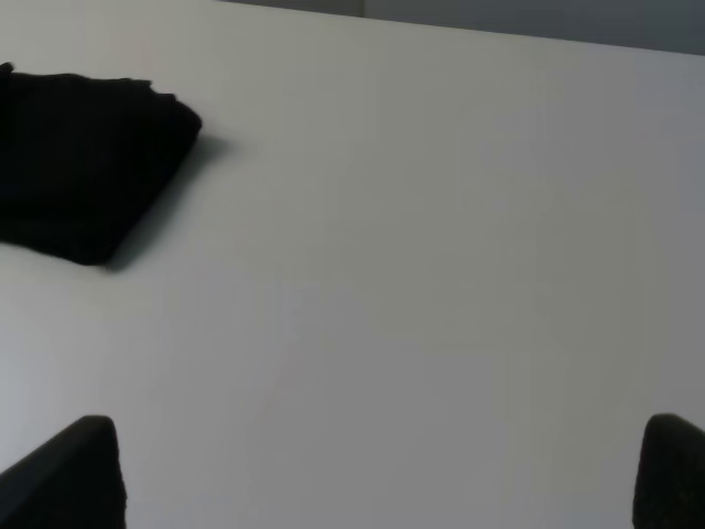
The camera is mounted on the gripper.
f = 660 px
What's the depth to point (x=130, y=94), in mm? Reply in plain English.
Looking through the camera, point (x=130, y=94) is about 545 millimetres away.
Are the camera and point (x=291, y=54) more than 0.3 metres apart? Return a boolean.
True
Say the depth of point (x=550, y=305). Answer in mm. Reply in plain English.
The z-distance from the camera to point (x=550, y=305) is 433 millimetres.
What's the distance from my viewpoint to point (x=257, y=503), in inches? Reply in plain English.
In camera coordinates, point (x=257, y=503) has a depth of 14.3 inches.
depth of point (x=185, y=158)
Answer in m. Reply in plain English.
Along the camera's viewing axis, point (x=185, y=158) is 0.545 metres out.
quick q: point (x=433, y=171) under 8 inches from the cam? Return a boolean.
False
